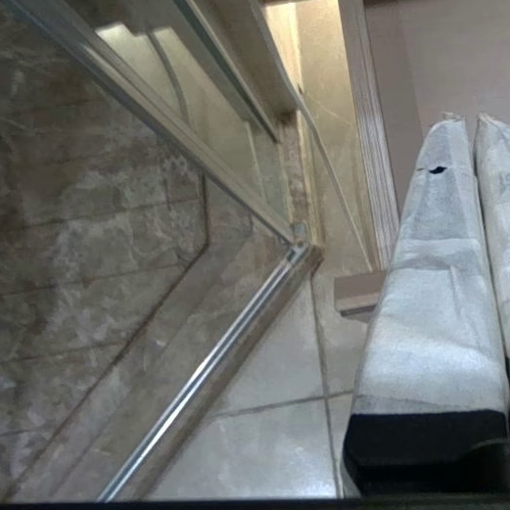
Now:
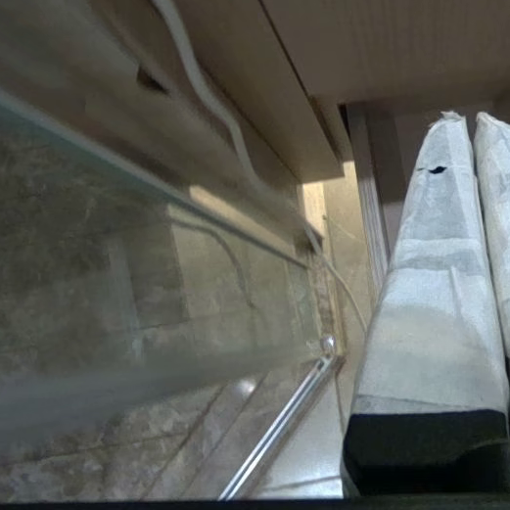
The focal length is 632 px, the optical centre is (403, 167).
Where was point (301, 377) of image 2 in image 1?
[268, 271]
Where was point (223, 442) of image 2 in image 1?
[167, 351]
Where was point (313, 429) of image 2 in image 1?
[283, 341]
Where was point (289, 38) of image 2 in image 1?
out of view
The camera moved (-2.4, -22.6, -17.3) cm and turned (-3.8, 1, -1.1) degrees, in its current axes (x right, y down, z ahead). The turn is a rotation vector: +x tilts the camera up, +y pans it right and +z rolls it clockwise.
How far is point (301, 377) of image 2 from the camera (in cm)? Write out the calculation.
Match in image 1: (268, 271)
Lens distortion: small
Without the rotation = (268, 271) rotated by (3.8, -1, 1.1) degrees = (256, 226)
Disparity in y = 226 - 377 = -151 px
Pixels from centre = 226 - 167 = 59 px
Depth = (focal length * move down - pixels from centre * move ahead) / disparity = (632 * (-22.6) - 59 * (-17.3)) / (-151) = (-14283.2 - (-1020.7)) / (-151) = -13262.5 / (-151) = 87.8 cm
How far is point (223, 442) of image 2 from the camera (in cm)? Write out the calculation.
Match in image 1: (167, 351)
Lens distortion: small
Without the rotation = (167, 351) rotated by (3.8, -1, 1.1) degrees = (155, 303)
Disparity in y = 303 - 442 = -139 px
Pixels from centre = 303 - 167 = 136 px
Depth = (focal length * move down - pixels from centre * move ahead) / disparity = (632 * (-22.6) - 136 * (-17.3)) / (-139) = (-14283.2 - (-2352.8)) / (-139) = -11930.4 / (-139) = 85.8 cm
